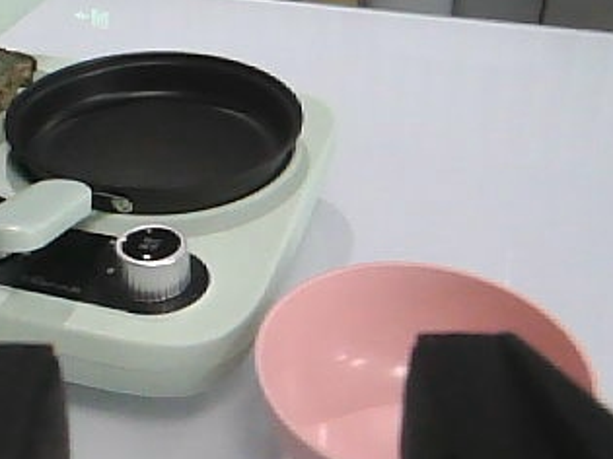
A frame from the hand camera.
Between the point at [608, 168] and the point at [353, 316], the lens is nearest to the point at [353, 316].
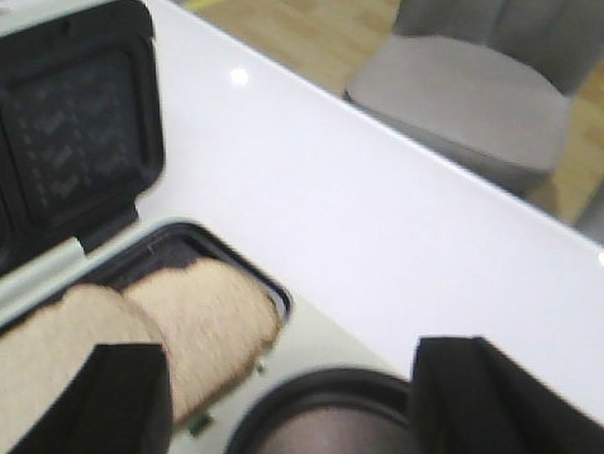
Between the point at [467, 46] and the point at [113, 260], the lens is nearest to the point at [113, 260].
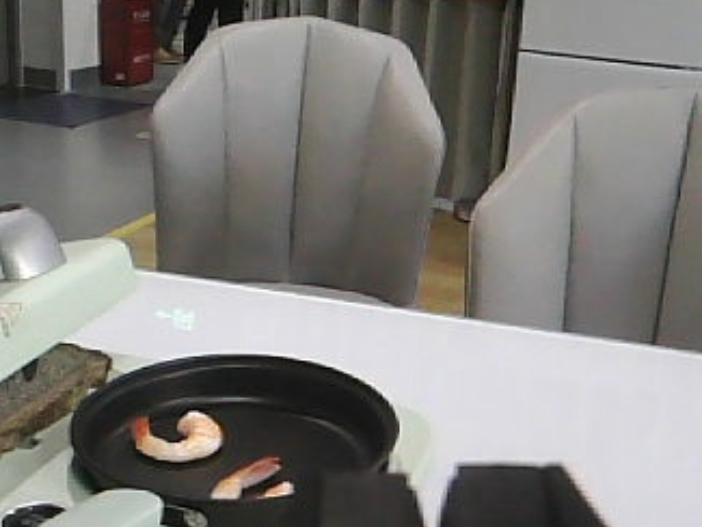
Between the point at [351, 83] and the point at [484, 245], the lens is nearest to the point at [484, 245].
